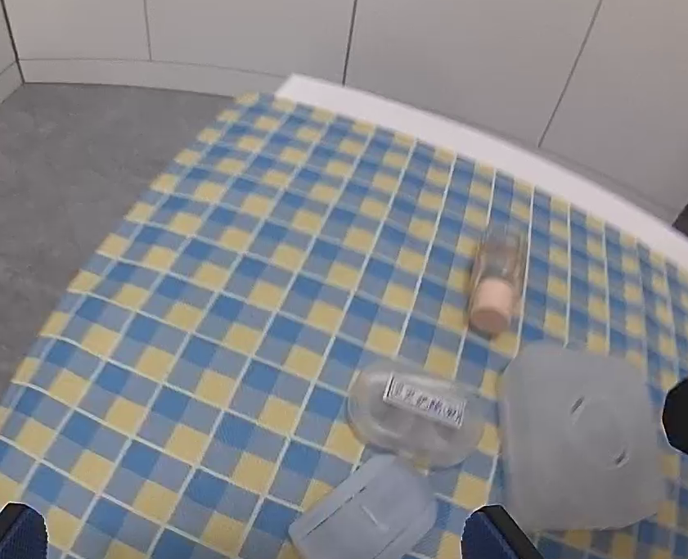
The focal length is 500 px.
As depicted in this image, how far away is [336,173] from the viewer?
30.3cm

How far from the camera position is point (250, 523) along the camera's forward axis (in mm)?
168

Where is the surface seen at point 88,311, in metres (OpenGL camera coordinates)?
(-0.118, -0.012, -0.213)

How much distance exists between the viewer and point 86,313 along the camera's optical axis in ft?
0.695

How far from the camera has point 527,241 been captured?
0.297 meters

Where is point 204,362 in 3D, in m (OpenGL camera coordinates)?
(-0.060, -0.035, -0.208)

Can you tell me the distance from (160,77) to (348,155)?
1.017m

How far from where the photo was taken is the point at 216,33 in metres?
1.027

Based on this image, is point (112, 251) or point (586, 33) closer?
point (112, 251)

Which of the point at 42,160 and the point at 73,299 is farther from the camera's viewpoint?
the point at 42,160

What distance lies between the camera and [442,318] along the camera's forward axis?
247 mm

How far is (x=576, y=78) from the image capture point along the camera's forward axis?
941 mm

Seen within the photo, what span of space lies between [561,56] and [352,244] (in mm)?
919

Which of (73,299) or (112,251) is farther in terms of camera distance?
(112,251)

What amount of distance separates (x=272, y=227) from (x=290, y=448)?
0.396 ft

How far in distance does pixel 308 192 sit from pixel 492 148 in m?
0.157

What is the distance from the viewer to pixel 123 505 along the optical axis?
0.532 feet
